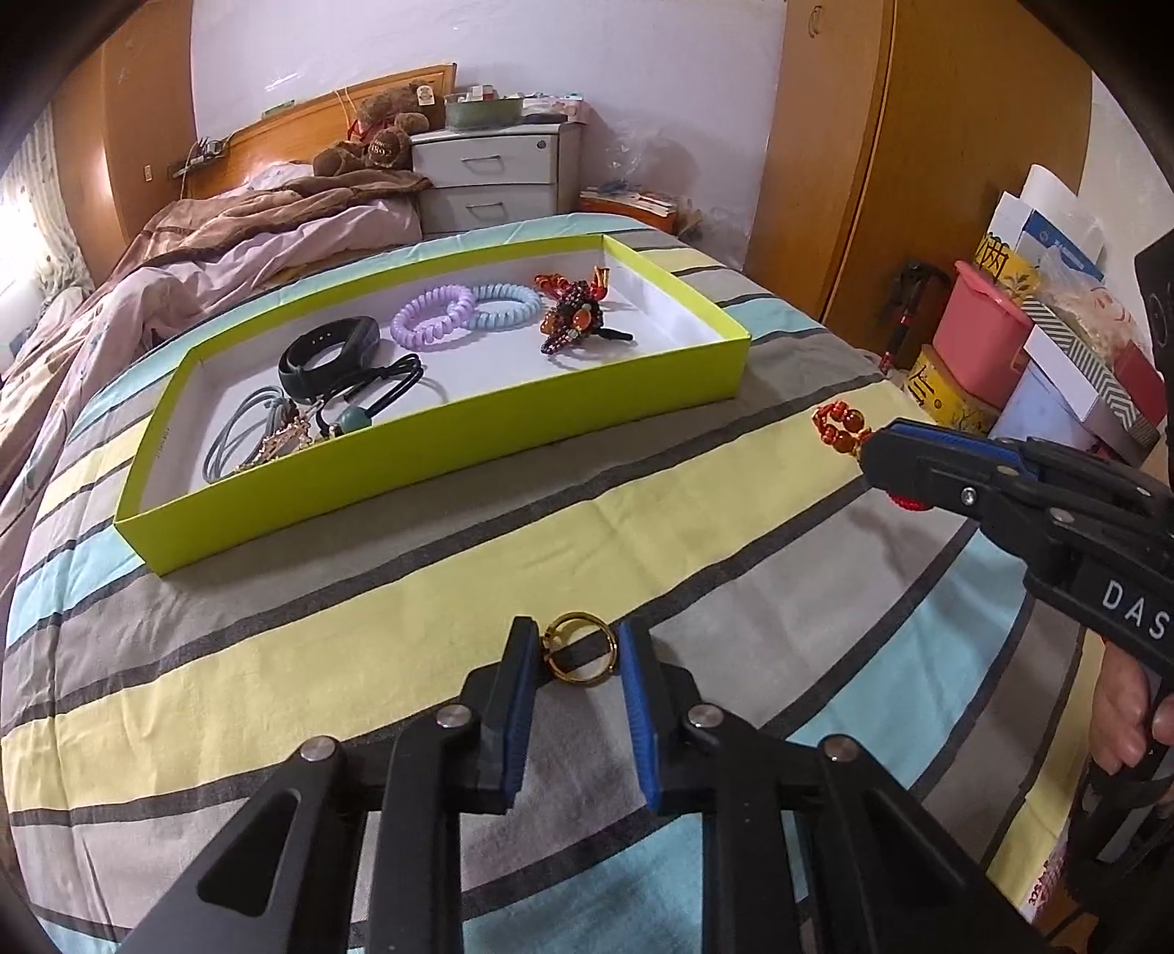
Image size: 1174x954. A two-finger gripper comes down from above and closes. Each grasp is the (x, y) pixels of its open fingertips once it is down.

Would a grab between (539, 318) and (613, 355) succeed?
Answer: Yes

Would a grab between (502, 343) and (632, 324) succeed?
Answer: Yes

